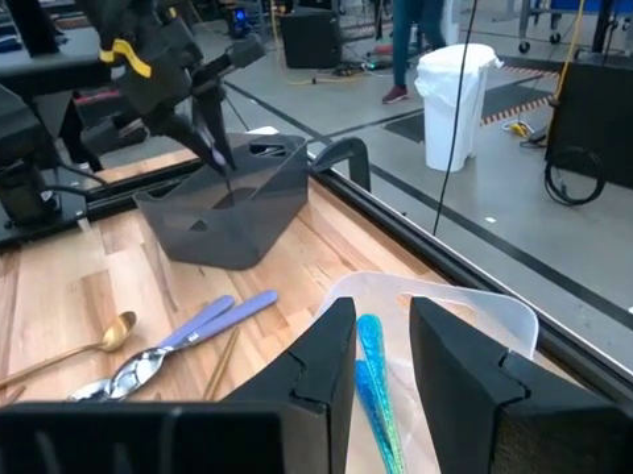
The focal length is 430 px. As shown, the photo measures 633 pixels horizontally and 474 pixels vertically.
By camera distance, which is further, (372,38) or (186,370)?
(372,38)

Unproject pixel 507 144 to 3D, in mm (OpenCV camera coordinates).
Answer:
(1182, -576, 2558)

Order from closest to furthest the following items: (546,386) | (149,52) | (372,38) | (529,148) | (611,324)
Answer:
(546,386)
(149,52)
(611,324)
(529,148)
(372,38)

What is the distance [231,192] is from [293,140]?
11.9cm

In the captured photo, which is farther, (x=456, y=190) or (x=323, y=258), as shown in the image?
(x=456, y=190)

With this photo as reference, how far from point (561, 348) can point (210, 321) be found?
0.979 feet

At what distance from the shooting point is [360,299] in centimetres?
32.6

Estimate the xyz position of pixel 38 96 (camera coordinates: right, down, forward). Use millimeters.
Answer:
(-564, -287, 915)

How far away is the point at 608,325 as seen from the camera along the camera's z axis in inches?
51.96

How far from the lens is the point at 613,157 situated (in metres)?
1.924

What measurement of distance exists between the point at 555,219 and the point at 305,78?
312.2cm

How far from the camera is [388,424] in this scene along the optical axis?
26.9cm

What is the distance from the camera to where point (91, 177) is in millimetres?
678

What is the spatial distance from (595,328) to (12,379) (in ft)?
4.944

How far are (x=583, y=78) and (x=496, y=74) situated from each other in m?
2.014

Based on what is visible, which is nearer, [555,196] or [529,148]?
[555,196]

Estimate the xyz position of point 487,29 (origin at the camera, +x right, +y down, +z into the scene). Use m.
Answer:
(1.996, -2.423, 4.825)

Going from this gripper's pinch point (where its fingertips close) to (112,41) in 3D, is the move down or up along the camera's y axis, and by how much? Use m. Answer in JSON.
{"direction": "up", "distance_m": 0.178}

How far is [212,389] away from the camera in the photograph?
1.142ft

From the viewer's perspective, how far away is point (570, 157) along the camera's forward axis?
6.518ft

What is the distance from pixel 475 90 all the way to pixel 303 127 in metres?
1.416

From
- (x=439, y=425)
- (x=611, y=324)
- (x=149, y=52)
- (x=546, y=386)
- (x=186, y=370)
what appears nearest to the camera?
(x=546, y=386)

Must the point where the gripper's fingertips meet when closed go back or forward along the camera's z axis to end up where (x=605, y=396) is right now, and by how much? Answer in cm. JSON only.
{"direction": "forward", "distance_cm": 17.7}

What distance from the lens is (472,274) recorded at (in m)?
0.402

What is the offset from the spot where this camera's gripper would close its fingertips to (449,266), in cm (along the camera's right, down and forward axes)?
(11.2, 1.0, 30.5)

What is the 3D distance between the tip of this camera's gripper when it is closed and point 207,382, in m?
0.288

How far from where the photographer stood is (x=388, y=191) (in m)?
2.205
